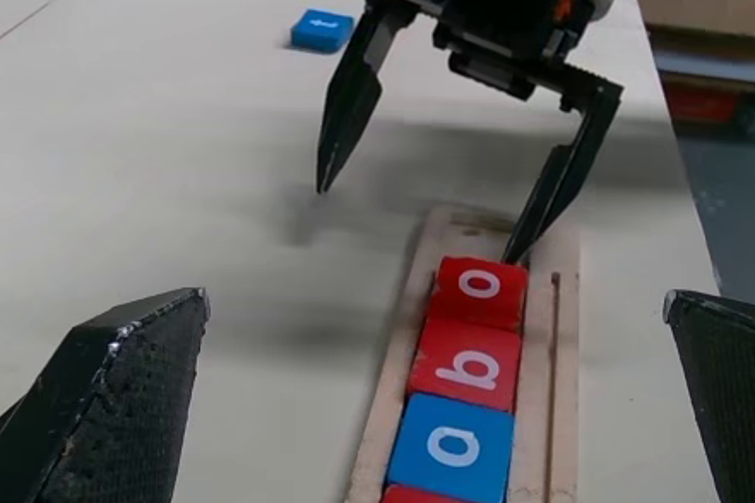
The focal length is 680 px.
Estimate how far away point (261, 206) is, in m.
0.28
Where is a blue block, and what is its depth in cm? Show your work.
Location: (454, 445)
Opposite edges: (397, 435), (510, 463)
Apparent span = sqrt((510 - 397)^2 + (463 - 435)^2) = 116 px
True span ≈ 3.2 cm
Depth = focal length * true span / apparent span = 680 * 3.2 / 116 = 18.8 cm
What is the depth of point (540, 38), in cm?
22.5
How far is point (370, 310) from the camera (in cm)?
24.2
